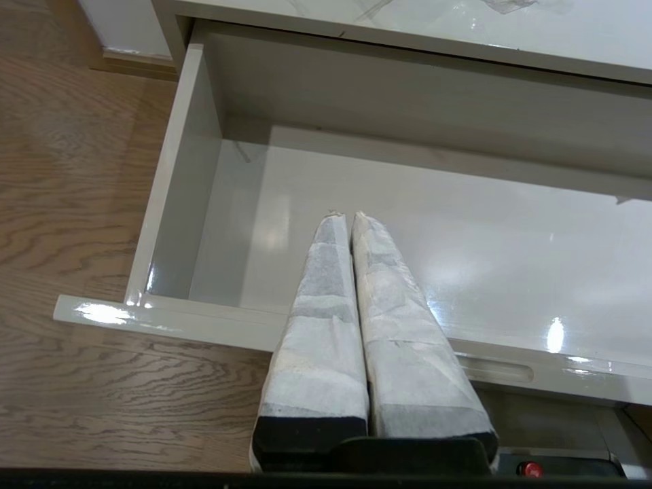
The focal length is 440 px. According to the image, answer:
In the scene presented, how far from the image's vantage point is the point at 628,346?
551 millimetres

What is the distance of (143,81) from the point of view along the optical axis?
42.23 inches

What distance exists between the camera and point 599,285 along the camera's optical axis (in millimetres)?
571

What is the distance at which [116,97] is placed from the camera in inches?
41.50

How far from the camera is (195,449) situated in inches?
32.65

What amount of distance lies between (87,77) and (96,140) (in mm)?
179

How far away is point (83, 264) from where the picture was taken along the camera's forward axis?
92.7 cm

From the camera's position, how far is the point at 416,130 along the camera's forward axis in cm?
57.2

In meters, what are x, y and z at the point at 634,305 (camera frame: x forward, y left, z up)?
(0.567, -0.387, -0.076)

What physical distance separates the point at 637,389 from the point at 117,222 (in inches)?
37.15

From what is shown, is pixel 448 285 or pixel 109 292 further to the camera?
pixel 109 292

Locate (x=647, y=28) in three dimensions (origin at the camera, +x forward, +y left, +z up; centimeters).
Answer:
(42.5, -29.9, 20.1)

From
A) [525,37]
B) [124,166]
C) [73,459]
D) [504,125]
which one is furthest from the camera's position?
[124,166]

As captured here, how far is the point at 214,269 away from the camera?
1.783 feet

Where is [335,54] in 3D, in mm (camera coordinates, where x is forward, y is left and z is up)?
(443, -8, 188)

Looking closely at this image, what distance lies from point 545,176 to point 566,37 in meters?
0.23

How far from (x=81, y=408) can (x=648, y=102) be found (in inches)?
39.44

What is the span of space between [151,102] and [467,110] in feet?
2.69

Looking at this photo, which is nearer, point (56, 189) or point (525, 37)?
point (525, 37)

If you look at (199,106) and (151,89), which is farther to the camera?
(151,89)

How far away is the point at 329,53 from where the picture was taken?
44.2cm

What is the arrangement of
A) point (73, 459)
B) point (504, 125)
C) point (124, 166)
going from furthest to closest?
point (124, 166) > point (73, 459) > point (504, 125)

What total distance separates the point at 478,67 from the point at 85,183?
88.0 cm
